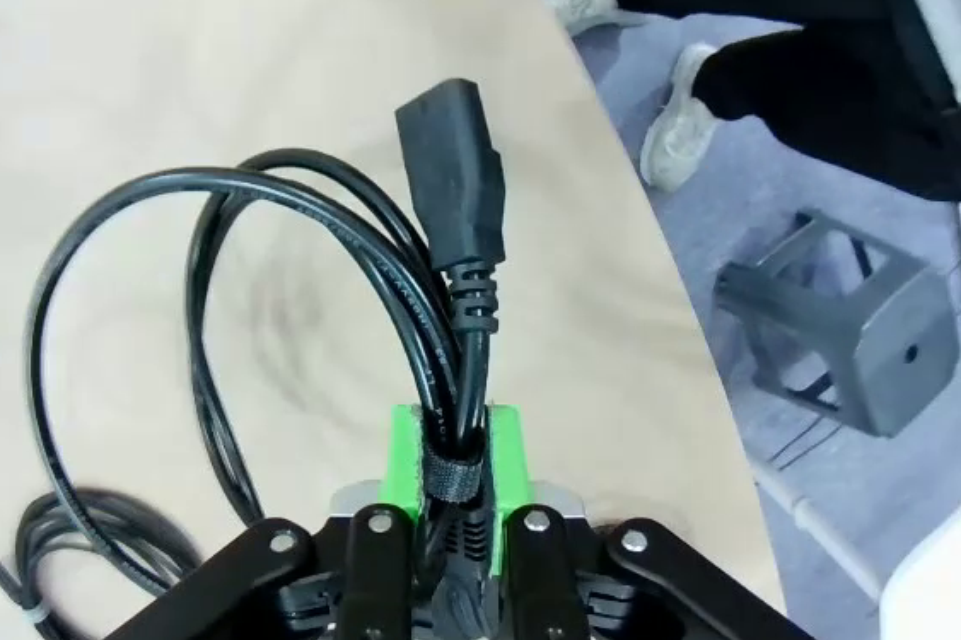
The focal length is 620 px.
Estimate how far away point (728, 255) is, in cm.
118.8
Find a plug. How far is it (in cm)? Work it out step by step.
Position in the image: (453, 171)
Endpoints: (410, 187), (500, 167)
Apparent size = sqrt((500 - 410)^2 + (187 - 167)^2) = 92 px
Physical size: about 2.3 cm
Distance from the camera = focal length * physical size / apparent size = 620 * 2.3 / 92 = 15.5 cm
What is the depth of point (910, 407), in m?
0.85
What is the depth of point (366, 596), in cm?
8.7
